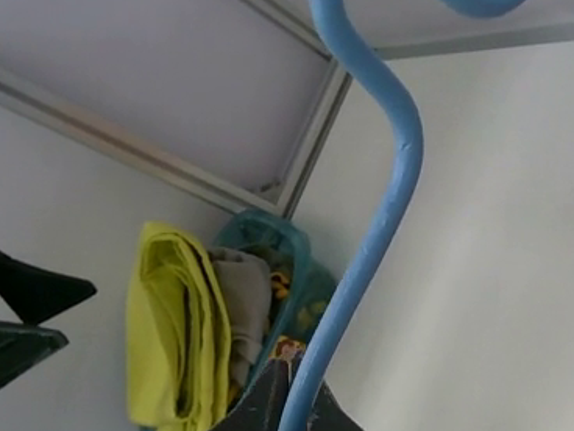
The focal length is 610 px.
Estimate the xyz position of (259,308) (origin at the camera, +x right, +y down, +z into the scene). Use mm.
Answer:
(-31, 108, 704)

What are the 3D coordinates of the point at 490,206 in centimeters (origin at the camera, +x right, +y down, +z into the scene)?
(20.2, -0.8, 60.6)

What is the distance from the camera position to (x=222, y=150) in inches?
36.44

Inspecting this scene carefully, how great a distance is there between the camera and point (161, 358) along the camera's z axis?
64.7cm

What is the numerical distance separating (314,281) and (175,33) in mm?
403

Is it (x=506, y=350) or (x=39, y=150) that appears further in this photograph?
(x=39, y=150)

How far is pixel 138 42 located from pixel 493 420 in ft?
2.131

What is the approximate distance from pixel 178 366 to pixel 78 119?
339 mm

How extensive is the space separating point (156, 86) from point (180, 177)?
13.0 cm

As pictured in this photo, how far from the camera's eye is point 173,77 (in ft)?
2.876

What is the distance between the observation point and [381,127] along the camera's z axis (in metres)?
0.819

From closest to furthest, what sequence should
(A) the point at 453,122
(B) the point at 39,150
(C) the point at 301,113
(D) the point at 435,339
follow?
(D) the point at 435,339, (A) the point at 453,122, (B) the point at 39,150, (C) the point at 301,113

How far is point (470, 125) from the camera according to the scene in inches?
26.73

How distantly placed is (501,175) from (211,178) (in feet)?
1.333

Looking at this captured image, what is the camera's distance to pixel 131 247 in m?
0.870

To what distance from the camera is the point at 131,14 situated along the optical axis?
0.838 meters

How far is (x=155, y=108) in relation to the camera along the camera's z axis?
2.855 ft

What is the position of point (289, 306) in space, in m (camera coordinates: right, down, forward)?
(0.003, 0.103, 0.682)

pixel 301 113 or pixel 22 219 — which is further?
pixel 301 113

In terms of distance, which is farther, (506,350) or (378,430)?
(378,430)

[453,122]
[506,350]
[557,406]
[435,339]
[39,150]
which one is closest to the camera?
[557,406]

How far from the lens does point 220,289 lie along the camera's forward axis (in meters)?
0.652

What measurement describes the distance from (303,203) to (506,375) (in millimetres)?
451
